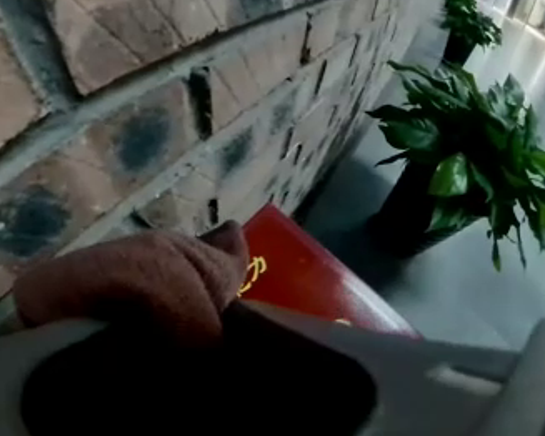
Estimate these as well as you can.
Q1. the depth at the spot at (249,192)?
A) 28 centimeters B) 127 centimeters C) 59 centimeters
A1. A) 28 centimeters

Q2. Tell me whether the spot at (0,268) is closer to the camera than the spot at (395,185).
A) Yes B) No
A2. A) Yes

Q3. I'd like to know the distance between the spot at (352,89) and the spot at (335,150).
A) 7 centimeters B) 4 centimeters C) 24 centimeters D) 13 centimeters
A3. C) 24 centimeters

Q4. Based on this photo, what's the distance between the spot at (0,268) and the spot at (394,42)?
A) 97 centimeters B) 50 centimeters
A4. A) 97 centimeters

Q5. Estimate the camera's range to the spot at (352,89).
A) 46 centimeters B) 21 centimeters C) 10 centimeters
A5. A) 46 centimeters

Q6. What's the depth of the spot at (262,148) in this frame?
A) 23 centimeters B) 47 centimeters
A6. A) 23 centimeters

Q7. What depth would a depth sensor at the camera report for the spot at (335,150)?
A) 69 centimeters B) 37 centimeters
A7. A) 69 centimeters

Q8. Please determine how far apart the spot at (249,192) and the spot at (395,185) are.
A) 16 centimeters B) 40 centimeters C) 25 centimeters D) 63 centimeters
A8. D) 63 centimeters

